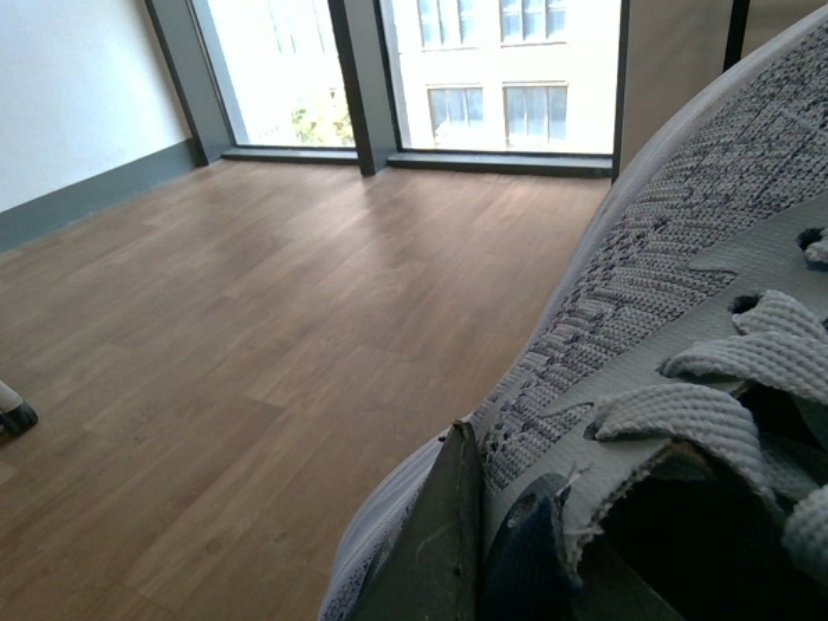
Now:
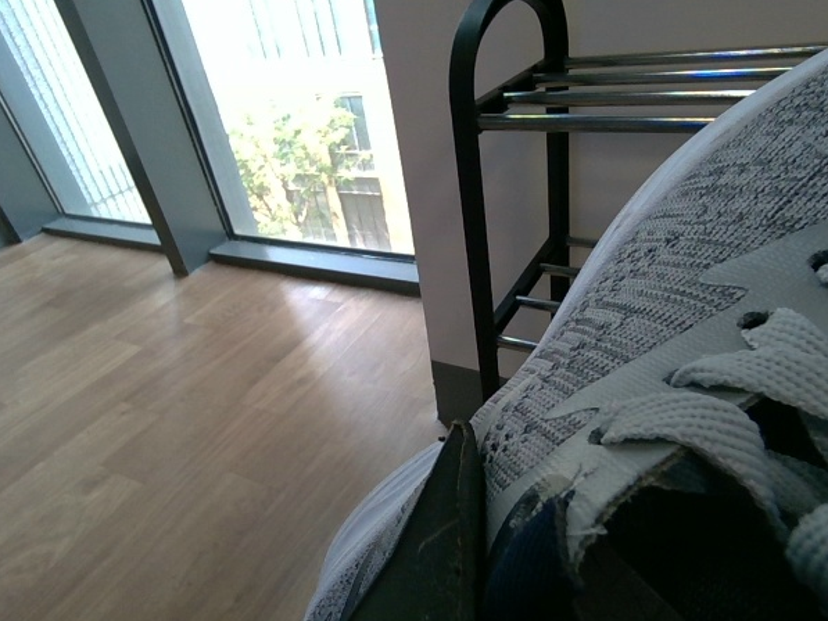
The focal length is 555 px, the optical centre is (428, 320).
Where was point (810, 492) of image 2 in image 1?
on the gripper
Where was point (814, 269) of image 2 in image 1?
on the gripper
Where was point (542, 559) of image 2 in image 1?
on the gripper
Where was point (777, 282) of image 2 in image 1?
moved
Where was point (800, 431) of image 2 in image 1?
on the gripper
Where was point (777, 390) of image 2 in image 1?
on the gripper
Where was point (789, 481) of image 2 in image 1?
on the gripper
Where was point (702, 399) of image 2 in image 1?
on the gripper
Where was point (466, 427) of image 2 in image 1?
on the gripper
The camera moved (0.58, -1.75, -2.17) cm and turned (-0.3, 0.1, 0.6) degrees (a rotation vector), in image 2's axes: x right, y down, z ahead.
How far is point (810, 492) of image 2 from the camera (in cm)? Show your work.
Match in image 1: it moves with the camera, so can't triangulate
Depth by eye: about 7.1 cm
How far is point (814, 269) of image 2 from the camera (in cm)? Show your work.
Match in image 1: it moves with the camera, so can't triangulate
Depth by eye: about 8.4 cm
